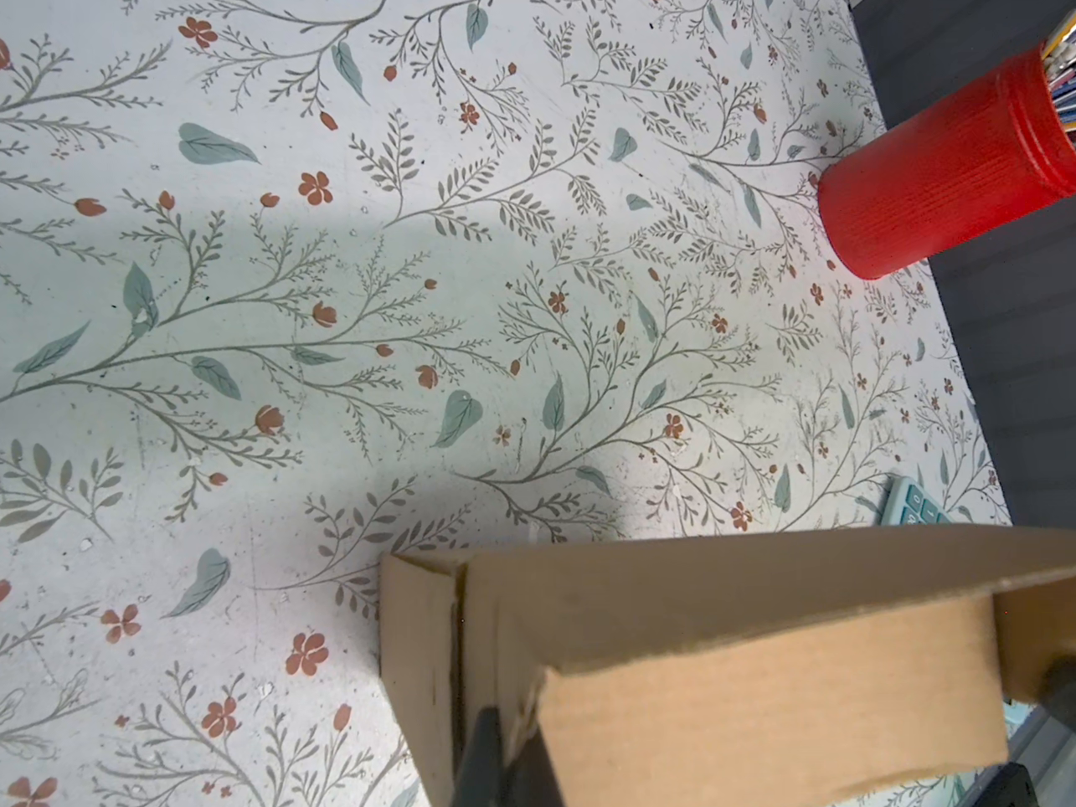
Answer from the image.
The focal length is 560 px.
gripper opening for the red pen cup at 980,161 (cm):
9.6
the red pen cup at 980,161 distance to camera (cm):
39.5
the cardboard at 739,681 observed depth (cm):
12.9
